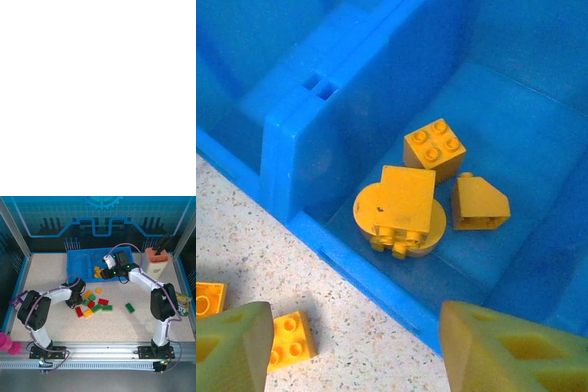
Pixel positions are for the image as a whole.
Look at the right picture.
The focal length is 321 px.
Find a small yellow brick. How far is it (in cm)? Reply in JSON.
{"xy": [293, 344], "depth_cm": 20.9}
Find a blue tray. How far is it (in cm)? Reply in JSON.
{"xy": [293, 156], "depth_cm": 16.6}
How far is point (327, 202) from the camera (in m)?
0.232
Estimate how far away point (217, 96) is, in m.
0.290
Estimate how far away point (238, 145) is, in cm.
29.5
